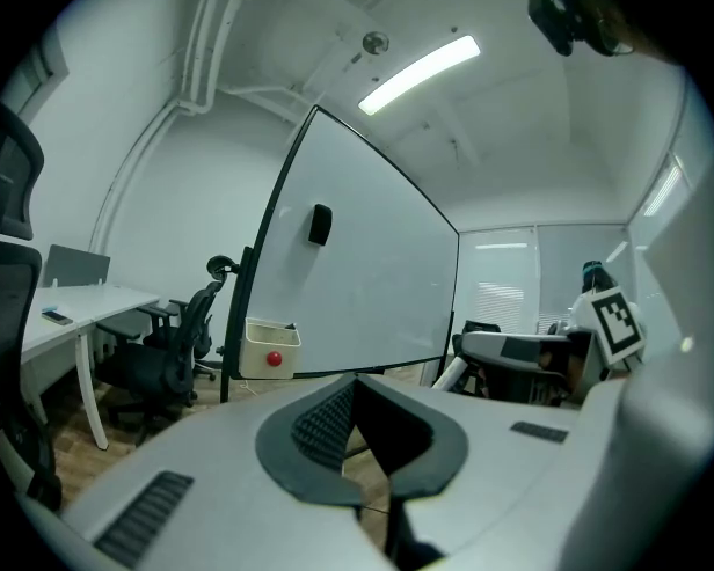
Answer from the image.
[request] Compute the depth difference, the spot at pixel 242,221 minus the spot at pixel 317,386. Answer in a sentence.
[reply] Taking the spot at pixel 317,386 as the reference, the spot at pixel 242,221 is farther away by 165 cm.
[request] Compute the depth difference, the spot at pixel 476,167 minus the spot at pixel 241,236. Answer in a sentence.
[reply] Taking the spot at pixel 241,236 as the reference, the spot at pixel 476,167 is farther away by 57 cm.
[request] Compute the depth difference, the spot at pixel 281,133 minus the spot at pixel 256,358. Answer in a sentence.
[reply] Taking the spot at pixel 256,358 as the reference, the spot at pixel 281,133 is farther away by 161 cm.
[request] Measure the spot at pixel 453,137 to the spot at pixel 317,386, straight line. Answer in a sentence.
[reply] From the spot at pixel 453,137 to the spot at pixel 317,386 it is 327 cm.
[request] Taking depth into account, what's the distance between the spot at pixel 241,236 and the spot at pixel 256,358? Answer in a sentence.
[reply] Going straight from the spot at pixel 241,236 to the spot at pixel 256,358 covers 197 cm.
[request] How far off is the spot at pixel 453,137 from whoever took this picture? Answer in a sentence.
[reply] Relative to the camera, the spot at pixel 453,137 sits at a depth of 195 cm.
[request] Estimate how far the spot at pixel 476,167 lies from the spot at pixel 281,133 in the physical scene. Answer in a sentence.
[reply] A straight line from the spot at pixel 281,133 to the spot at pixel 476,167 would be 314 cm long.
